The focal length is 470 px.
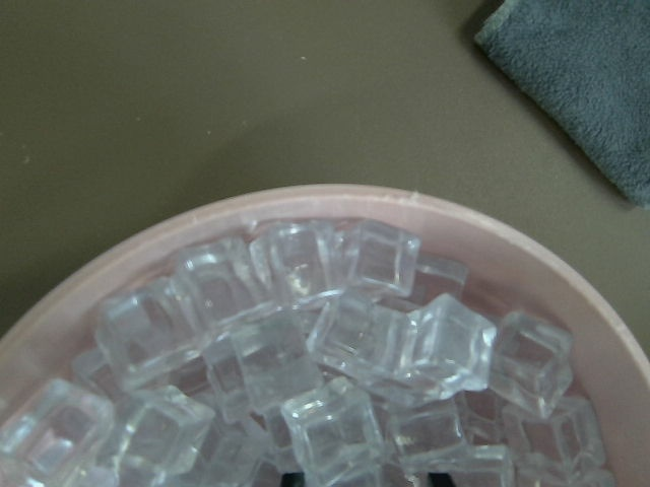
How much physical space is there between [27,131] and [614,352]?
0.225 metres

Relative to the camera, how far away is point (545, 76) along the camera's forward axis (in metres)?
0.216

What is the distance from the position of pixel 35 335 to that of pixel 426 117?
7.03 inches

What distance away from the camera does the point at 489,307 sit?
0.149m

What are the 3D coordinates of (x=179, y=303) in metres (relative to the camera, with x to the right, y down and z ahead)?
(-0.041, 0.017, 0.132)

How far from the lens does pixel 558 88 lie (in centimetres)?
21.7

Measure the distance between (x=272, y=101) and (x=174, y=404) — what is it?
0.132 metres

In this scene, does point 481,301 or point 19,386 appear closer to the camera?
point 19,386

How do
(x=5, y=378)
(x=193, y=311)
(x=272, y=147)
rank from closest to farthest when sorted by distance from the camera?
(x=5, y=378) → (x=193, y=311) → (x=272, y=147)

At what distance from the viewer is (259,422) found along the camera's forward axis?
0.513 ft

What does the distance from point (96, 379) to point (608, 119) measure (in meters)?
0.238

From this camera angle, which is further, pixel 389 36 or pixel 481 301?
pixel 389 36

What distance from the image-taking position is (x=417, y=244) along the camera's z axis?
5.24 inches

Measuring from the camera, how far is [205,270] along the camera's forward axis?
0.129 metres

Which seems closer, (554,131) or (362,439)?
(362,439)

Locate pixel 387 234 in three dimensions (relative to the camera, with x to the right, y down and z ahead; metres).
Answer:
(0.017, -0.002, 0.133)

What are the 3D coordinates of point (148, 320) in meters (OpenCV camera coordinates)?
(-0.050, 0.022, 0.132)

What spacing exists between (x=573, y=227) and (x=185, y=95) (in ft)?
0.637

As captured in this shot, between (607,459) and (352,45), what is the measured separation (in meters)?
0.188

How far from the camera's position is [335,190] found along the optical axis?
115 millimetres

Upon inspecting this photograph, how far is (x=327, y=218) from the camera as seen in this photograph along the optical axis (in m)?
0.125

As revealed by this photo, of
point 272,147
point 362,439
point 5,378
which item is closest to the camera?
point 5,378

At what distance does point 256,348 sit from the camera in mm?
139
